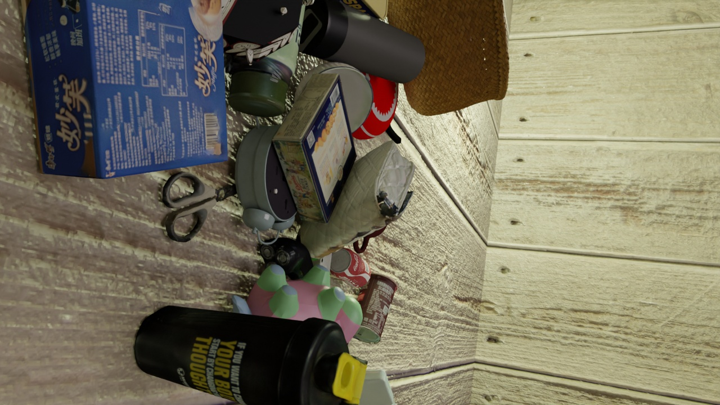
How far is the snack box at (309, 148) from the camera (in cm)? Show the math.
Endpoints: (300, 92), (328, 221)
Actual size ~ 17.5 cm
Apparent size = sqrt((328 - 300)**2 + (221 - 92)**2) = 132 px
Focal length ~ 520 px
Depth = focal length * actual size / apparent size = 520 * 17.5 / 132 = 68.9 cm
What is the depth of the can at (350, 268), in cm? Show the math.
Endpoints: (331, 256), (369, 278)
Actual size ~ 7.9 cm
Apparent size = sqrt((369 - 331)**2 + (278 - 256)**2) = 44 px
Depth = focal length * actual size / apparent size = 520 * 7.9 / 44 = 93.4 cm
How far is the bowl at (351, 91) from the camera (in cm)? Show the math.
Endpoints: (303, 76), (369, 113)
Actual size ~ 11.1 cm
Apparent size = sqrt((369 - 303)**2 + (113 - 76)**2) = 76 px
Depth = focal length * actual size / apparent size = 520 * 11.1 / 76 = 75.9 cm
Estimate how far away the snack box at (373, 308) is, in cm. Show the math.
Endpoints: (383, 275), (361, 341)
Actual size ~ 13.7 cm
Apparent size = sqrt((383 - 361)**2 + (341 - 275)**2) = 70 px
Depth = focal length * actual size / apparent size = 520 * 13.7 / 70 = 101.8 cm
